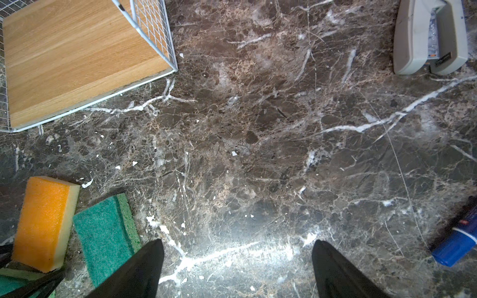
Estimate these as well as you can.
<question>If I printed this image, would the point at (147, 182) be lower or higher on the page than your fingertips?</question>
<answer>The point at (147, 182) is higher in the image.</answer>
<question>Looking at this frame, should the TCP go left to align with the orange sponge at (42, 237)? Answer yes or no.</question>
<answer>Yes</answer>
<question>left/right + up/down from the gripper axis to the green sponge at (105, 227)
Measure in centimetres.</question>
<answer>Aligning the claw with the green sponge at (105, 227) in the end effector's frame takes 18.1 cm to the left and 9.9 cm down.</answer>
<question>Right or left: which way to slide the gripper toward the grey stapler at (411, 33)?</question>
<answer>To bring the tool in line with the grey stapler at (411, 33), nudge it right.</answer>
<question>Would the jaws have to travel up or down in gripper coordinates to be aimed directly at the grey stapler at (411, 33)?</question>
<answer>For pointing at the grey stapler at (411, 33), the required vertical shift in the gripper frame is up.</answer>
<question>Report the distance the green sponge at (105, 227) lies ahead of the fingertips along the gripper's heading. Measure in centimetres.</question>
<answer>Ignoring sideways offset, the green sponge at (105, 227) is ahead of the fingertips along the gripper's axis by 9.8 cm.</answer>
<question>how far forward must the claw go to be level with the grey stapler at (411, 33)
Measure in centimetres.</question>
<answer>The forward distance from the fingertips along the approach axis to the grey stapler at (411, 33) is 15.1 cm.</answer>
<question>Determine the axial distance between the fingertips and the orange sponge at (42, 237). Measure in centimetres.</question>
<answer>Looking down the gripper's axis, the fingertips are behind the orange sponge at (42, 237) by 10.4 cm.</answer>
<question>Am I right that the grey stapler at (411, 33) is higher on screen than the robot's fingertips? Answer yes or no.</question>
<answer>Yes.</answer>
